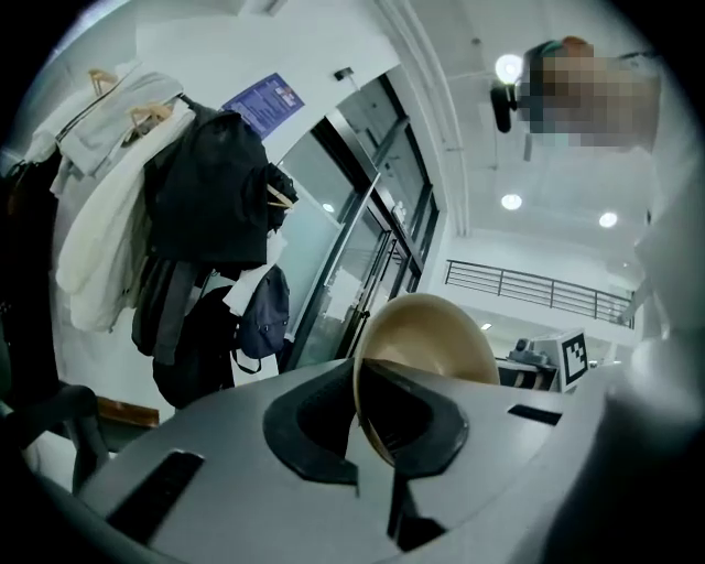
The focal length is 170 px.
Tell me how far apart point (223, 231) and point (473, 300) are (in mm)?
4812

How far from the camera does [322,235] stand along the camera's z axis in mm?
1540

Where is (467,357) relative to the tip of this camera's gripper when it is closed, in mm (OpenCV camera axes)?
(90, 16, 14)

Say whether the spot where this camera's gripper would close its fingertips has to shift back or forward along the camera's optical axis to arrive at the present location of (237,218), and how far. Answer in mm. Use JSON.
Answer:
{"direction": "forward", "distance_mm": 284}

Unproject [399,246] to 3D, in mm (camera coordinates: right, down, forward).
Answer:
(702, -535, 2648)

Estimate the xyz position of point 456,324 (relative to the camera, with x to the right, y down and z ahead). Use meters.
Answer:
(0.086, 0.039, 0.128)

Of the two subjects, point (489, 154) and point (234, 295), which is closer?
point (234, 295)

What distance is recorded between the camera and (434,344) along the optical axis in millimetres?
134

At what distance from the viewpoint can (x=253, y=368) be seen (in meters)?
0.567

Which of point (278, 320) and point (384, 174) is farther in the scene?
point (384, 174)

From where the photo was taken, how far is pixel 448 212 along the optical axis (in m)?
3.908

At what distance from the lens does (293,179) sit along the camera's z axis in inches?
48.37

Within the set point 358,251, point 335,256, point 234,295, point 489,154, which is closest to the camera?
point 234,295

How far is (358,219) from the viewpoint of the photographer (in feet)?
5.799

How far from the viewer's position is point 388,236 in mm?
2305

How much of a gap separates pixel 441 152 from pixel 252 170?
3799 mm

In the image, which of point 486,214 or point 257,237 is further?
point 486,214

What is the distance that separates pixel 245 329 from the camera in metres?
0.517

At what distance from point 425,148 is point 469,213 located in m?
2.395

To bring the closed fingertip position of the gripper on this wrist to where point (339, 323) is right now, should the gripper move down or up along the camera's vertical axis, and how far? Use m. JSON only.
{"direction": "down", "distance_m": 0.481}

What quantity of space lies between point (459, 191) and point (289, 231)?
4.045 meters

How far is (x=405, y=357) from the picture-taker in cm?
13.4

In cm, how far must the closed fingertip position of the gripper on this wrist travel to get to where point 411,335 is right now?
4.5

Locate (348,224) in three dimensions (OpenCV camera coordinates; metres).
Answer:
(-0.081, -0.573, 1.691)

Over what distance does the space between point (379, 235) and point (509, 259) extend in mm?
4092

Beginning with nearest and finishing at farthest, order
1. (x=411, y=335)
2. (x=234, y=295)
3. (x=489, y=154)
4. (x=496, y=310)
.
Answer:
(x=411, y=335) < (x=234, y=295) < (x=489, y=154) < (x=496, y=310)

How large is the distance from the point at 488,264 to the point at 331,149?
4.662 meters
